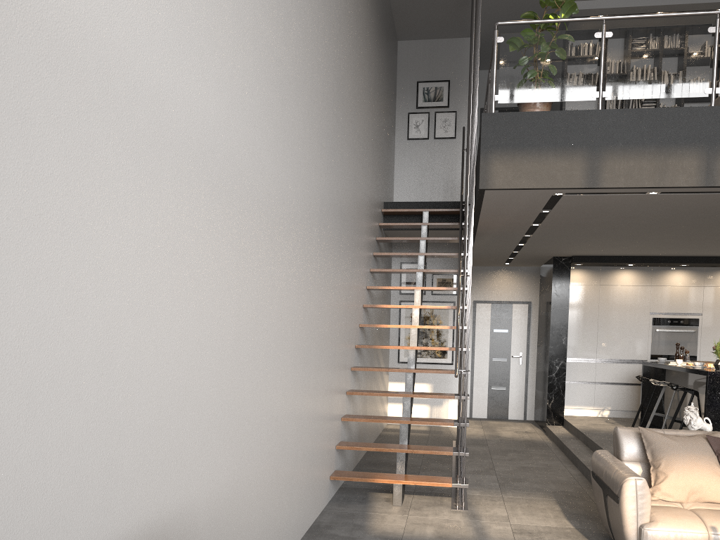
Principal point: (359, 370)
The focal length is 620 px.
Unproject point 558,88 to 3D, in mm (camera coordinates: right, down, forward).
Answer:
(1586, -2251, 4914)

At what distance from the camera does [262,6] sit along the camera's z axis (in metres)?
3.15

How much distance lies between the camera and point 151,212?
208 centimetres

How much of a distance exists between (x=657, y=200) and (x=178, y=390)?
4.58 metres

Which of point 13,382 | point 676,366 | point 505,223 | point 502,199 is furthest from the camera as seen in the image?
point 676,366

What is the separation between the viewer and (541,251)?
859 cm

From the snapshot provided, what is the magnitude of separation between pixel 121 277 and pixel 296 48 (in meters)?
2.57

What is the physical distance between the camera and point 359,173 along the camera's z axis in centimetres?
634

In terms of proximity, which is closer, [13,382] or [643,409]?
[13,382]

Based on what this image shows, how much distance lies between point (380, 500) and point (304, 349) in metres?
1.78

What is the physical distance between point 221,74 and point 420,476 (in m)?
3.68

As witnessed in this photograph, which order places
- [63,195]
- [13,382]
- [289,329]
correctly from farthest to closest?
[289,329]
[63,195]
[13,382]

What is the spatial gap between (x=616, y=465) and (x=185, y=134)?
11.1 feet

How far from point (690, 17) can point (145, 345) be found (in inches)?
363

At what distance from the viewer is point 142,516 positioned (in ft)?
6.86

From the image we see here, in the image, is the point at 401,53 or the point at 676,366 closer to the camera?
the point at 676,366

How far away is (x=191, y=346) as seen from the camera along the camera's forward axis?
2.44 metres

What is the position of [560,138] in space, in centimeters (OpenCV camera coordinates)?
(158, -183, 486)

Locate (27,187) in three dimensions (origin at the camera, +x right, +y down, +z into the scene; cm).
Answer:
(-80, -44, 148)

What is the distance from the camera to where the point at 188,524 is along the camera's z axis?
8.07 feet

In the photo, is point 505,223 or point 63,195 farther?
point 505,223

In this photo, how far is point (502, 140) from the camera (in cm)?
493

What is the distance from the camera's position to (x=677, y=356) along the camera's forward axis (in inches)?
321
